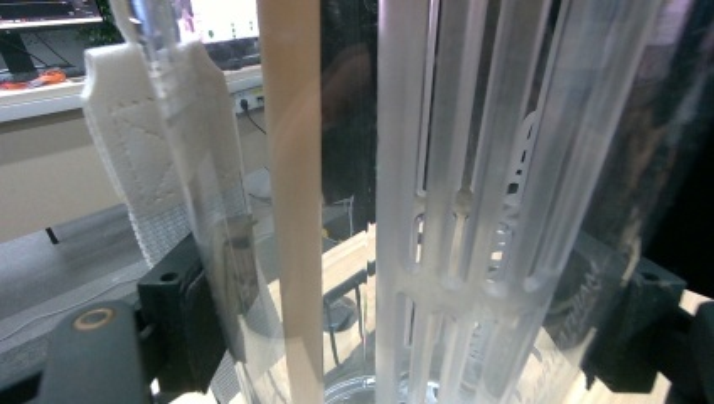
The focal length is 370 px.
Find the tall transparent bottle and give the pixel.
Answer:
[470, 209]

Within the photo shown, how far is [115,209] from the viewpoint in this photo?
6.493ft

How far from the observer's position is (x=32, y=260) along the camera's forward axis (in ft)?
5.269

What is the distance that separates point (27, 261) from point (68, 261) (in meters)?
0.187

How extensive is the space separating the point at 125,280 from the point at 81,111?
681 millimetres

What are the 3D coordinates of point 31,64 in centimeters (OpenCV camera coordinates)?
(-125.8, -53.1, 140.1)

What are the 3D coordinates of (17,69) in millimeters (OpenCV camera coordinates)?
(-1288, -503, 1379)

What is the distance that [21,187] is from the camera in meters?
1.121

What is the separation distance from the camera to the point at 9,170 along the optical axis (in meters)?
1.086

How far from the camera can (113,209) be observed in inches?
77.95

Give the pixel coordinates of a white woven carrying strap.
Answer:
(133,159)

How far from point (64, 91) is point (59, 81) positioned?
0.348ft

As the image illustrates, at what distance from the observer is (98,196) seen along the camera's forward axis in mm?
1286

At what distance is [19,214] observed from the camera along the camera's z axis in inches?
45.15

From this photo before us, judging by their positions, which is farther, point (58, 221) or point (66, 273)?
point (66, 273)

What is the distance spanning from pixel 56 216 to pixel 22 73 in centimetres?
52.7

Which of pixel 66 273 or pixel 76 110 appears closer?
pixel 76 110

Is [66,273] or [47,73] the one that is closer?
[47,73]

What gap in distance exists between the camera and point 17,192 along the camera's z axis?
44.08 inches
